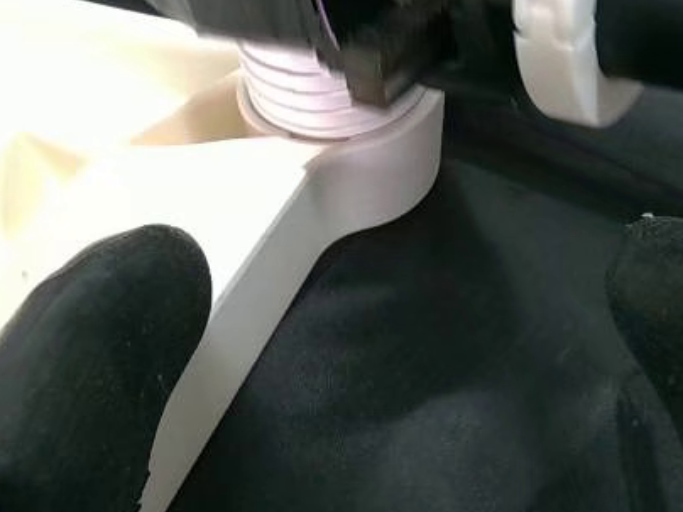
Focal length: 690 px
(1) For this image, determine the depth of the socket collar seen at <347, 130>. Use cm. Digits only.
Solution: 20.2
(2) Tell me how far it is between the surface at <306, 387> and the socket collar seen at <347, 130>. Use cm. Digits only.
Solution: 8.4
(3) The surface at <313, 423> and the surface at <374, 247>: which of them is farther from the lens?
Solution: surface at <374, 247>
